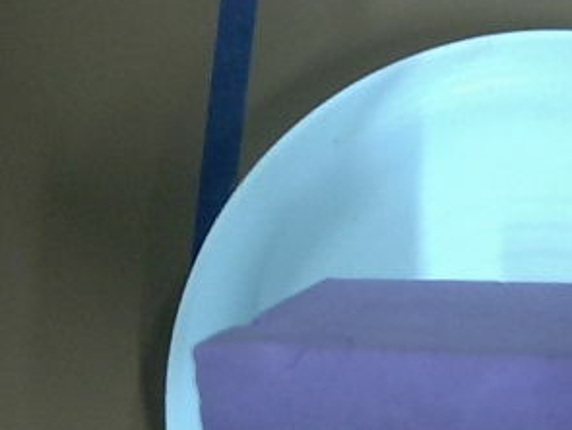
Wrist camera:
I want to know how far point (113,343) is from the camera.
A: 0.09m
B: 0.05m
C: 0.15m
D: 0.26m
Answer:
D
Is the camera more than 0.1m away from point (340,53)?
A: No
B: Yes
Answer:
B
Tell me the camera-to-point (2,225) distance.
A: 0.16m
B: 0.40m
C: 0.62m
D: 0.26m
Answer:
D
